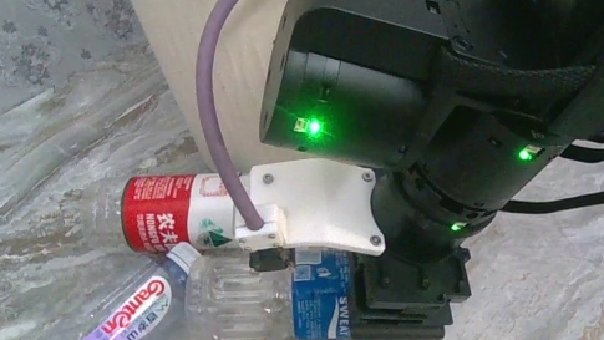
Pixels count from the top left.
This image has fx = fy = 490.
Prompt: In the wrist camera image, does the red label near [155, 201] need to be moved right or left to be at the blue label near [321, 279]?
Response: right

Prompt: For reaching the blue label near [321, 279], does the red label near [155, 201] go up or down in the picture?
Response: down

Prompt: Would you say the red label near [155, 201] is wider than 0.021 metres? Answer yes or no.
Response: yes

